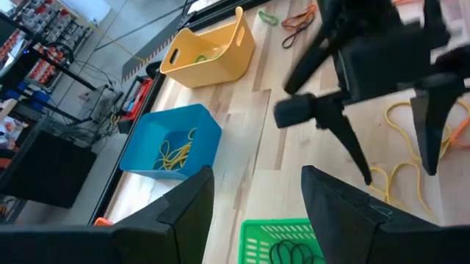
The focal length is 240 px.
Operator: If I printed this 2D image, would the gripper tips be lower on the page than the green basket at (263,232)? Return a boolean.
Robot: false
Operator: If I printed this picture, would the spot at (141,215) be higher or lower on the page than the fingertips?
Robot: lower
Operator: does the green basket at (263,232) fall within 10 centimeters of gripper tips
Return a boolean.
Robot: false
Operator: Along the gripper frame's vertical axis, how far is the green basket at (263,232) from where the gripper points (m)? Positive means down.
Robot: 0.148
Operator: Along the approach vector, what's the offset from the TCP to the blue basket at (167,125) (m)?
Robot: 0.392
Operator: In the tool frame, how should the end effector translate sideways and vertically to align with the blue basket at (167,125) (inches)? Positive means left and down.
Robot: (6.4, 4.0)
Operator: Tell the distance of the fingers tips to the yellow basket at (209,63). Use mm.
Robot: 373
